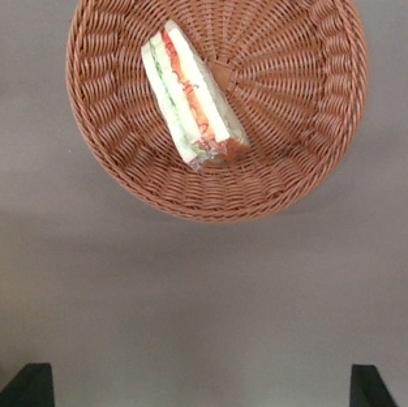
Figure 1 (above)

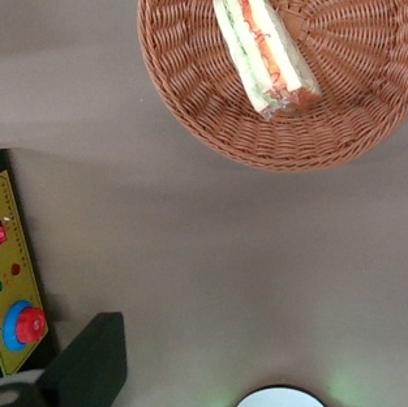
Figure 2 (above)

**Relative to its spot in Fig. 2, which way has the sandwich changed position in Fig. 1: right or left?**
left

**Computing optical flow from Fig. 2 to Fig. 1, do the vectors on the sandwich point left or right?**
left

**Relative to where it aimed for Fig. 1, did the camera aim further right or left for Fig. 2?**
left

